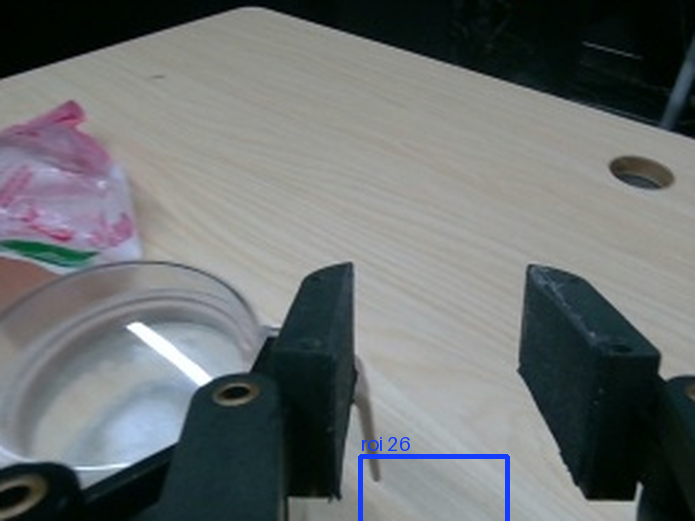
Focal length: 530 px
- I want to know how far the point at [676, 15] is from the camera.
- 158.6 cm
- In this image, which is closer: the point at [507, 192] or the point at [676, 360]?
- The point at [676, 360]
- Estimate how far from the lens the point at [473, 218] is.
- 36.2 cm
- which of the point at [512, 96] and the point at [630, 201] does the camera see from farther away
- The point at [512, 96]
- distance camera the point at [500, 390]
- 25.7 cm
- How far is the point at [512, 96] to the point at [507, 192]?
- 16.7 cm
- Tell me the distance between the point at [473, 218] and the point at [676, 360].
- 15.4 cm
